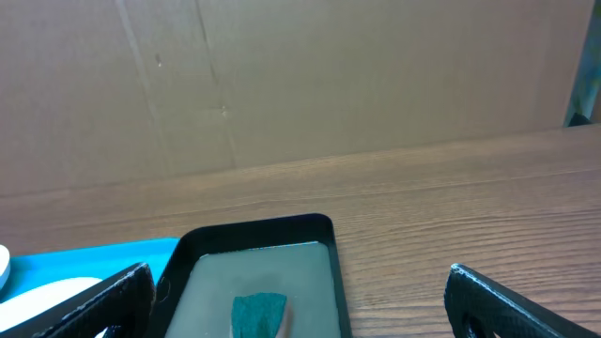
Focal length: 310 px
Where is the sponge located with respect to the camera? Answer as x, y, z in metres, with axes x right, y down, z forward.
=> (-0.032, 0.126, 0.269)
